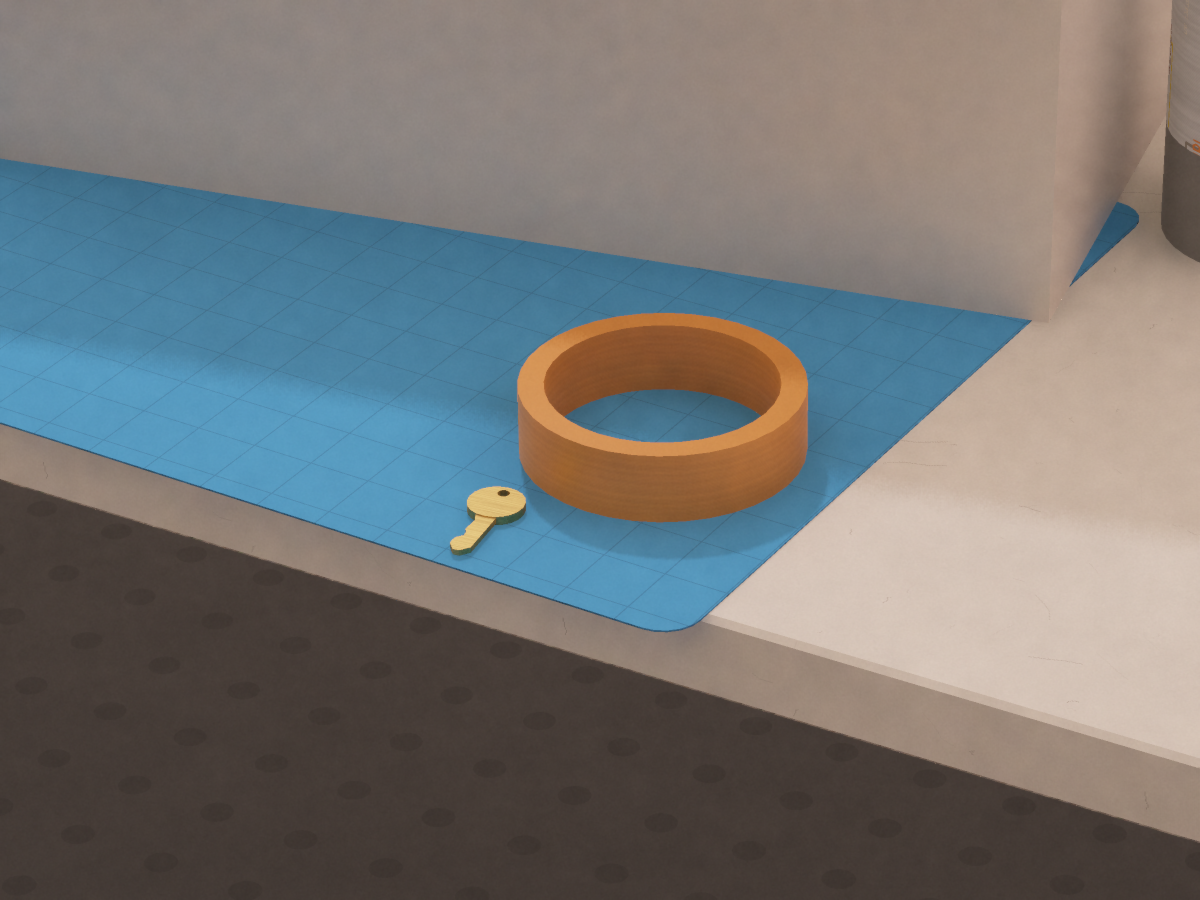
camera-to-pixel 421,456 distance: 1.57 m
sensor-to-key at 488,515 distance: 1.53 m
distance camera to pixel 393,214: 1.71 m
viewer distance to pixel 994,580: 1.50 m
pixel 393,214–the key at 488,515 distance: 0.21 m
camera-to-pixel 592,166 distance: 1.67 m
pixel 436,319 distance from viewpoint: 1.65 m
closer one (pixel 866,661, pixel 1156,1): pixel 866,661
